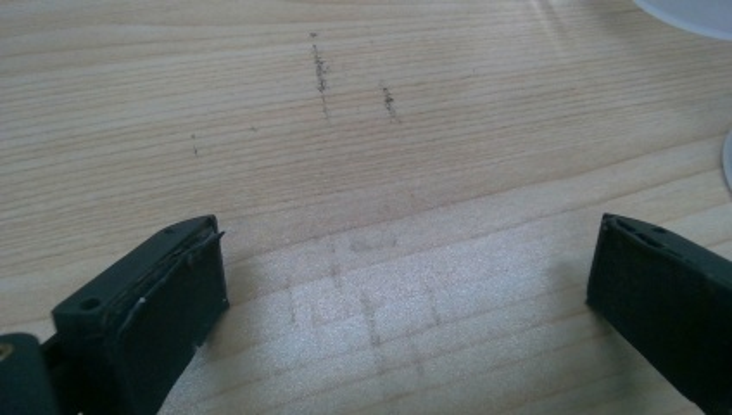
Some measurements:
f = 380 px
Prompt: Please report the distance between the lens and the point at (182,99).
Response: 12.8 centimeters

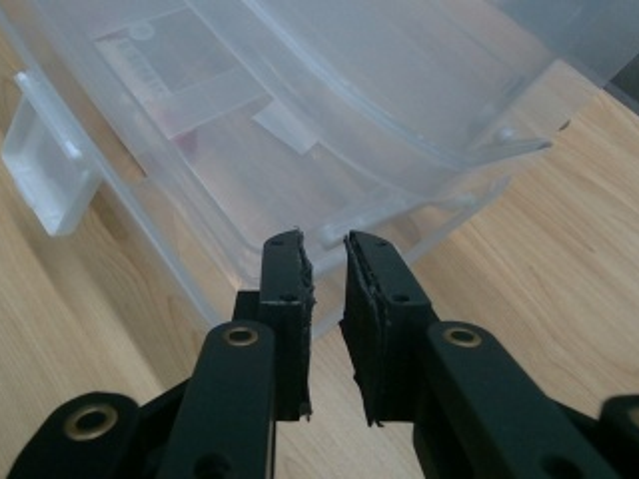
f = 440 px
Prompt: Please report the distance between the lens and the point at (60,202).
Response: 21.7 centimeters

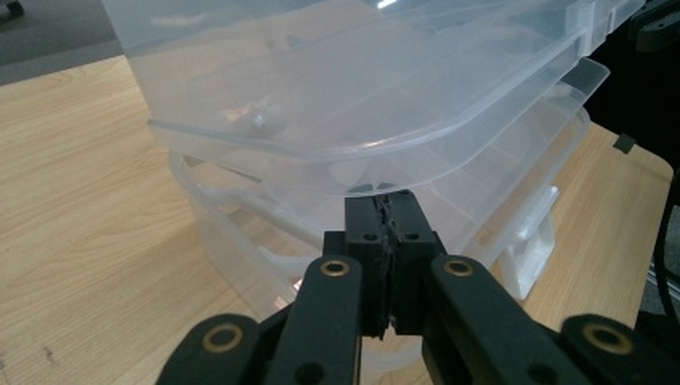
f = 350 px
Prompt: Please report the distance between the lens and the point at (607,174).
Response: 43.5 centimeters

